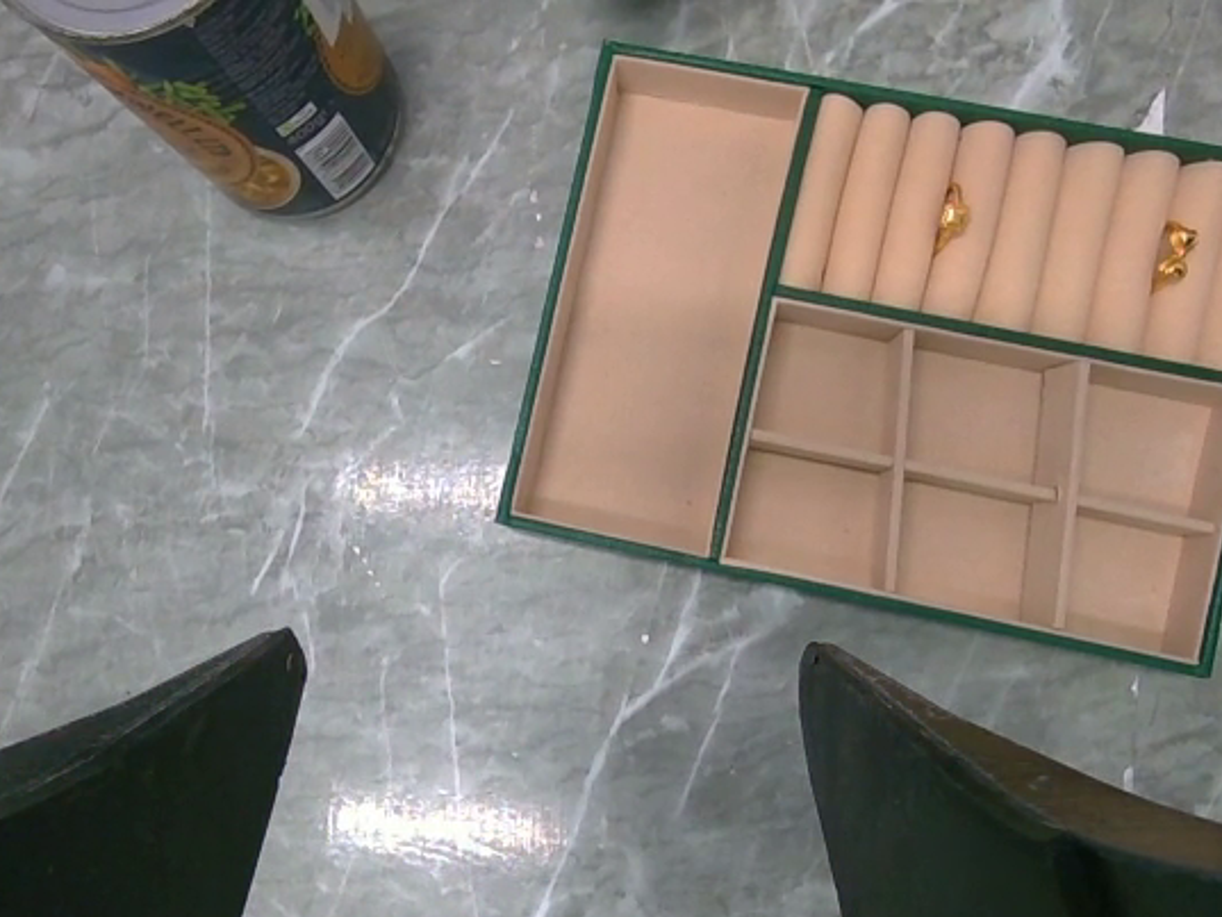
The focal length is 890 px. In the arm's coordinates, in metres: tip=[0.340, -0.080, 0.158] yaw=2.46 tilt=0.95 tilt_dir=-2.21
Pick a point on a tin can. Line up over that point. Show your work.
Tin can: pixel (274, 92)
Going straight down, the gripper lands at: (590, 636)
Offset right in the image ~ -0.083 m
Offset up in the image ~ 0.145 m
Image right, in the arm's axes = (cos(yaw), sin(yaw)) = (cos(2.46), sin(2.46)) = (-0.777, 0.630)
Image up, in the arm's axes = (-sin(yaw), cos(yaw)) = (-0.630, -0.777)
Move = offset right * image right + offset up * image up = -0.083 * (-0.777, 0.630) + 0.145 * (-0.630, -0.777) = (-0.027, -0.165) m
New position = tip + move = (0.340, -0.080) + (-0.027, -0.165) = (0.313, -0.245) m
Length of the move = sqrt((-0.027)**2 + (-0.165)**2) = 0.167 m
Lined up before moving (within 0.02 m)? 0.167 >= 0.02, so no
